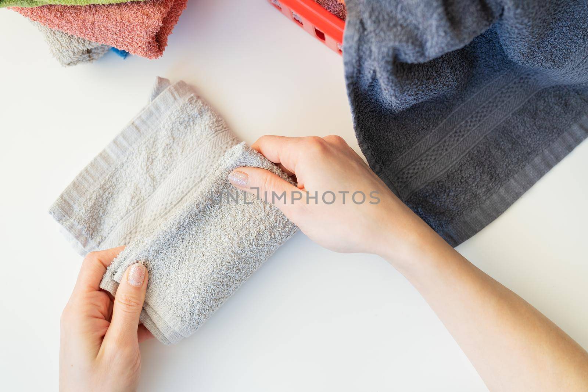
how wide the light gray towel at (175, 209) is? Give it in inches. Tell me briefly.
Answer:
The span of the light gray towel at (175, 209) from edge to edge is 7.2 inches.
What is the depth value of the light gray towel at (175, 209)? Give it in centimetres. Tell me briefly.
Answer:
The light gray towel at (175, 209) lies at roughly 41.7 centimetres from the camera.
